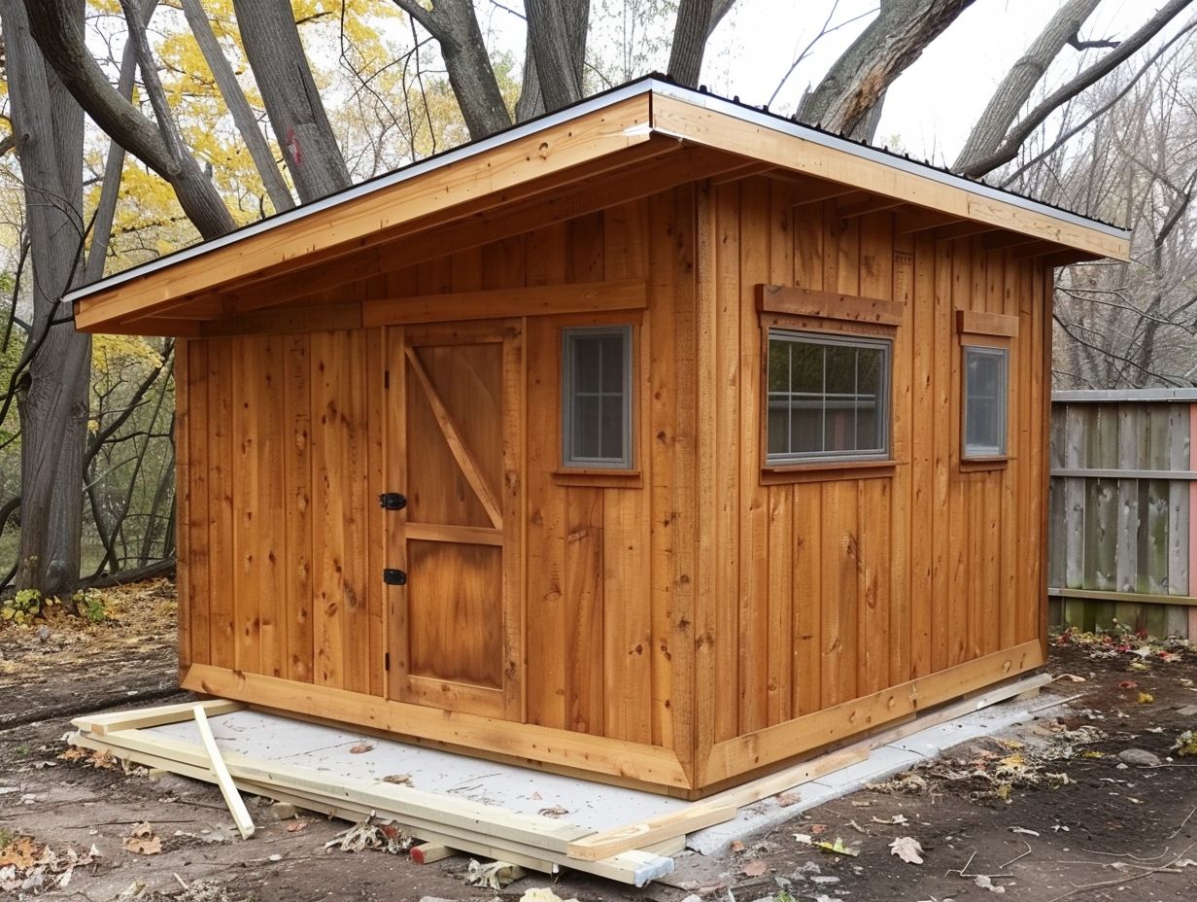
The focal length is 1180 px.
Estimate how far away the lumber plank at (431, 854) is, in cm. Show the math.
Edge pixels: (409, 858), (453, 850)
Actual size ≈ 16.5 cm
Size in pixels = √((453 − 409)² + (858 − 850)²) = 45 px
Depth = focal length × actual size ÷ size in pixels = 1180 × 16.5 ÷ 45 = 432.7 cm
